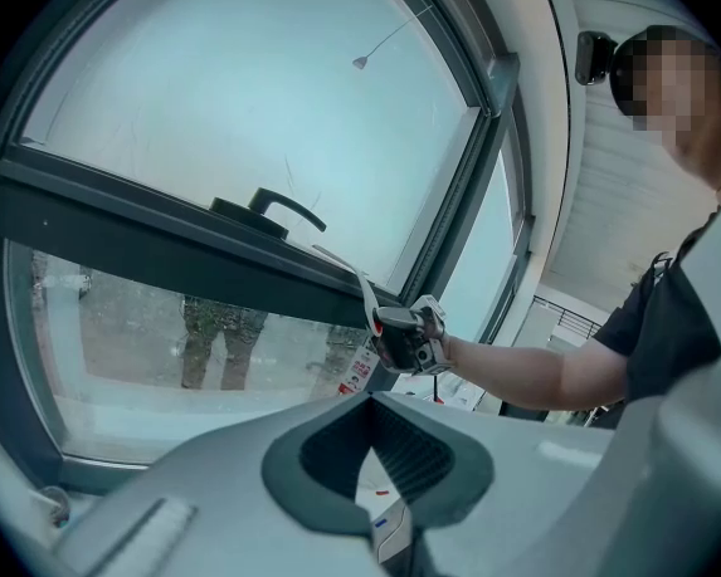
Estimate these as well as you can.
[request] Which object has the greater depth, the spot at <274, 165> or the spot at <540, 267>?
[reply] The spot at <540, 267>.
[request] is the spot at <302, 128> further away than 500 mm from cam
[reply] No.
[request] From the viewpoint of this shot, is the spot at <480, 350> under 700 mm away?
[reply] Yes.
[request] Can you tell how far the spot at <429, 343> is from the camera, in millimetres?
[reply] 316 mm.
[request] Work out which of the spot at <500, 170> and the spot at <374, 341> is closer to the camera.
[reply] The spot at <374, 341>.
